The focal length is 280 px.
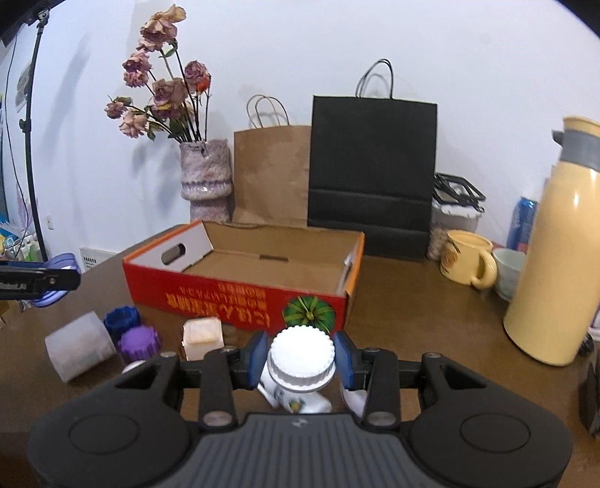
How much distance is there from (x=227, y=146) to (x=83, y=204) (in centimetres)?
86.5

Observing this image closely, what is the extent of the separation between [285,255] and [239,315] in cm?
22.8

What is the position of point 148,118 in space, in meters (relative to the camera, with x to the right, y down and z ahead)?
(-0.411, -0.411, 0.586)

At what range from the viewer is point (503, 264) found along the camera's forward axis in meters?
0.375

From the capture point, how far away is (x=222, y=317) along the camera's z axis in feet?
1.110

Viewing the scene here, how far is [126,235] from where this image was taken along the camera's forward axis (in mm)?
948

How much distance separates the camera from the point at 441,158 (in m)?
0.551

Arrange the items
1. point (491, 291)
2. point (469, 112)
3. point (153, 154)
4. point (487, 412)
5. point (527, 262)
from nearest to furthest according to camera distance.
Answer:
1. point (487, 412)
2. point (527, 262)
3. point (491, 291)
4. point (469, 112)
5. point (153, 154)

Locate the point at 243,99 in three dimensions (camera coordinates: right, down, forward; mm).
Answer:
(-152, -450, 622)

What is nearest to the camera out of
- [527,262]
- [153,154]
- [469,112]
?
[527,262]

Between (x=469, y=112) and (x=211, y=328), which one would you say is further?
(x=469, y=112)

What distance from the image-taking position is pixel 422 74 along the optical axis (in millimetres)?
478

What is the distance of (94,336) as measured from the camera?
25.3 cm

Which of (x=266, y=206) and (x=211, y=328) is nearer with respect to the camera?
(x=211, y=328)

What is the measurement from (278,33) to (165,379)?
2.552ft

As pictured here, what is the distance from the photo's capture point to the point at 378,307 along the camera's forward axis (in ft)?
1.290

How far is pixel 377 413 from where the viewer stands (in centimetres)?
5.9

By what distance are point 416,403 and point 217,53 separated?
2.896ft

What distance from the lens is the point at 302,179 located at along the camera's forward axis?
0.604 metres

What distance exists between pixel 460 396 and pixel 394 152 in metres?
0.517

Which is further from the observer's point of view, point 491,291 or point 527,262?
point 491,291

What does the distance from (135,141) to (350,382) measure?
40.38 inches

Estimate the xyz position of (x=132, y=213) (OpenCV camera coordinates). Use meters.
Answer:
(-0.630, -0.218, 0.893)
